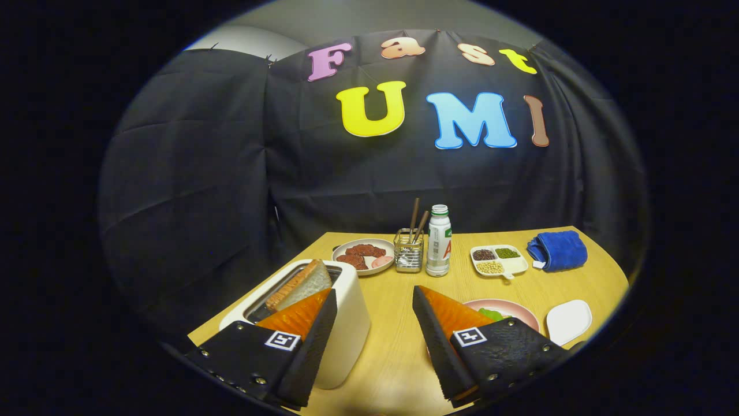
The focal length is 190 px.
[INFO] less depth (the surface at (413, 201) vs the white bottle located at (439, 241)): The white bottle located at (439, 241).
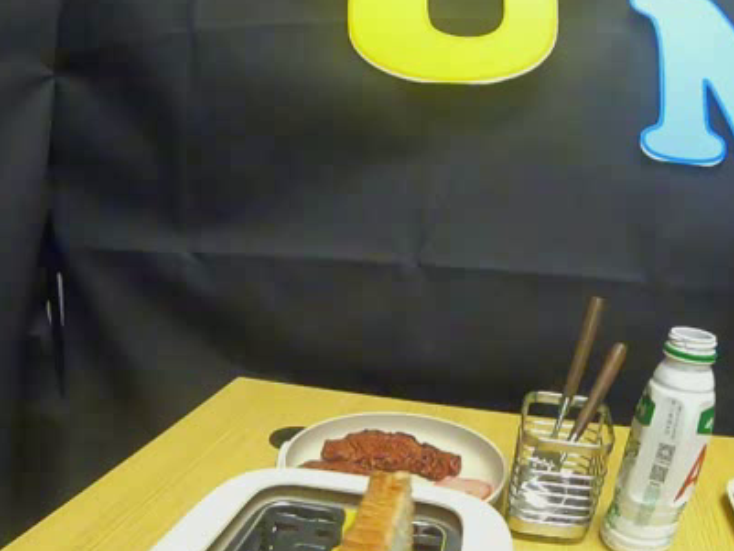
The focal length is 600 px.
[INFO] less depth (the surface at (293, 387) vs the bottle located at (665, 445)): The bottle located at (665, 445).
